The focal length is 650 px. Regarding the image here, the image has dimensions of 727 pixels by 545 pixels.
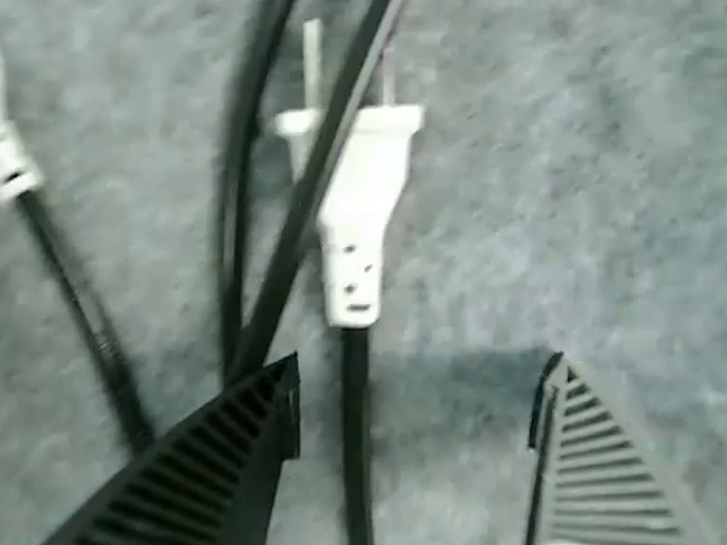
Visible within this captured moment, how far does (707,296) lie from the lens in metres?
0.11

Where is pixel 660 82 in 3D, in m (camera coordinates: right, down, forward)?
(0.048, -0.031, 0.109)

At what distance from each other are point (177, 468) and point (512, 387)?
6.2cm

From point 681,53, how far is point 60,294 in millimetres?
122

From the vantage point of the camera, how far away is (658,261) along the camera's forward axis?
0.11 m

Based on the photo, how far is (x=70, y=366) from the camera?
0.435ft

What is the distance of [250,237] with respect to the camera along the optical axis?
0.402 ft

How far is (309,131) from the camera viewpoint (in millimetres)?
112

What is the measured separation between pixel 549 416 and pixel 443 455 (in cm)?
2.9

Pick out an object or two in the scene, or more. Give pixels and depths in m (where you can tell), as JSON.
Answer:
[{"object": "white two-prong plug", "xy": [357, 211], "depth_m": 0.110}, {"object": "black cord", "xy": [309, 181]}]

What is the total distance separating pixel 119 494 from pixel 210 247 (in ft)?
0.17

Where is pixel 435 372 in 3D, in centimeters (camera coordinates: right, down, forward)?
(1.4, 1.9, 12.3)

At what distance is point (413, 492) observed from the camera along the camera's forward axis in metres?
0.13

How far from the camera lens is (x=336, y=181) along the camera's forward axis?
110 mm

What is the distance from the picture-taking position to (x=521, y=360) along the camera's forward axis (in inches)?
4.74
